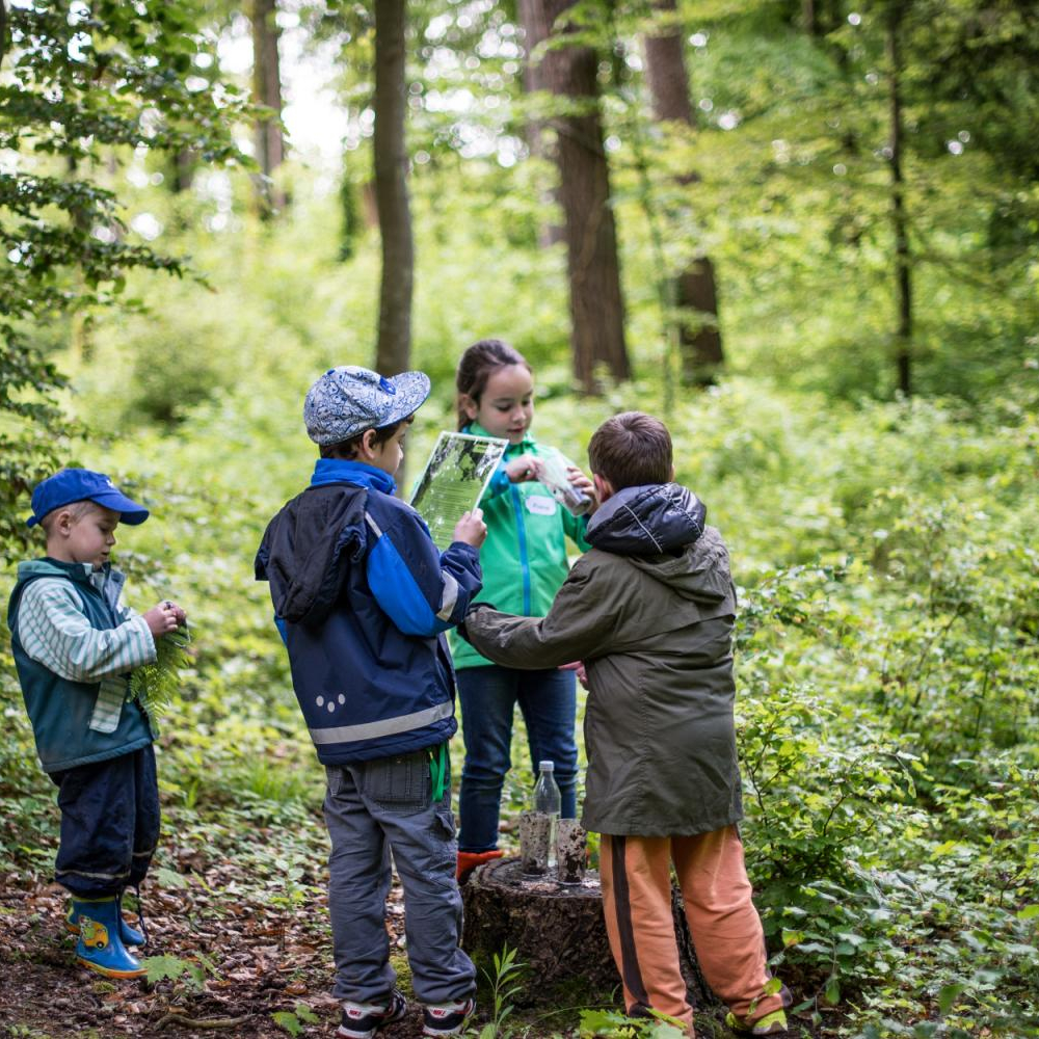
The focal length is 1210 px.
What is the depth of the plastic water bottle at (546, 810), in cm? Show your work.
Edge pixels: (552, 762), (534, 874)
Physical size ~ 39.2 cm
Size in pixels = sqrt((552 - 534)**2 + (874 - 762)**2) = 113 px
Depth = focal length * physical size / size in pixels = 1210 * 39.2 / 113 = 419.8 cm
